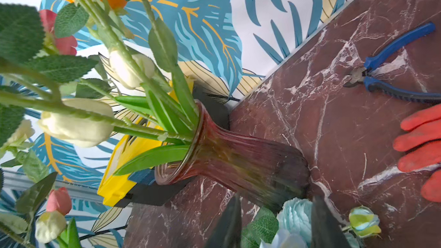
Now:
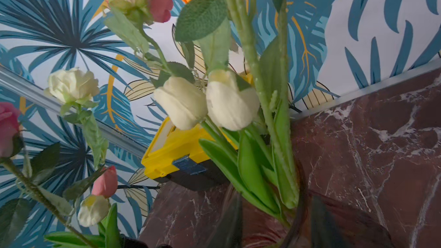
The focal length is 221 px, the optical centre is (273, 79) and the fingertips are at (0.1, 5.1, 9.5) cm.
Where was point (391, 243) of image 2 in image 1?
[300, 155]
